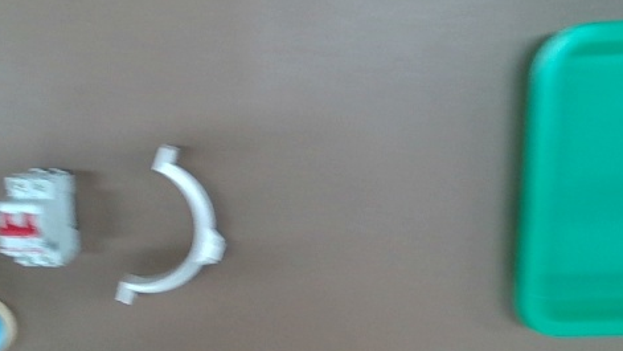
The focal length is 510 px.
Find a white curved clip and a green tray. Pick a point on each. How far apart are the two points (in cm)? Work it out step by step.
White curved clip: at (209, 244), depth: about 45.8 cm
Green tray: at (599, 260), depth: about 46.2 cm
Offset across the image: about 35.5 cm
Depth offset = 46.2 - 45.8 = 0.4 cm
Straight-line distance = sqrt(offset across the image^2 + depth offset^2) = sqrt(35.5^2 + 0.4^2) = 35.5 cm
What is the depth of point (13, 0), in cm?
43.1
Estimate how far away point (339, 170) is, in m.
0.455
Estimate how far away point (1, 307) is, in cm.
50.0
